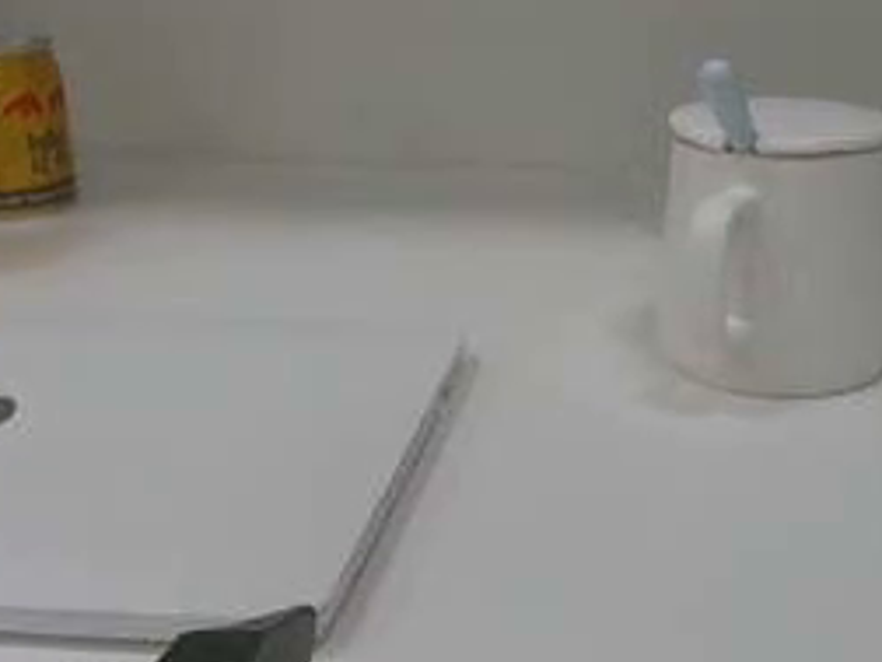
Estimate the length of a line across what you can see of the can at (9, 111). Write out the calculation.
Actual size ≈ 8.9 cm
Opposite edges: (0, 37), (21, 207)
Apparent size = √((21 − 0)² + (207 − 37)²) = 171 px
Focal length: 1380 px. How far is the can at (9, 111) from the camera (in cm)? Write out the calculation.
Distance from the camera = focal length × actual size ÷ apparent size = 1380 × 8.9 ÷ 171 = 71.8 cm
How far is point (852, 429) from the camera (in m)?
0.479
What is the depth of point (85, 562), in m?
0.376
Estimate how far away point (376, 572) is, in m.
0.393
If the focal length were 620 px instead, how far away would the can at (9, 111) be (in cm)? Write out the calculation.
Distance from the camera = focal length × actual size ÷ apparent size = 620 × 8.9 ÷ 171 = 32.3 cm
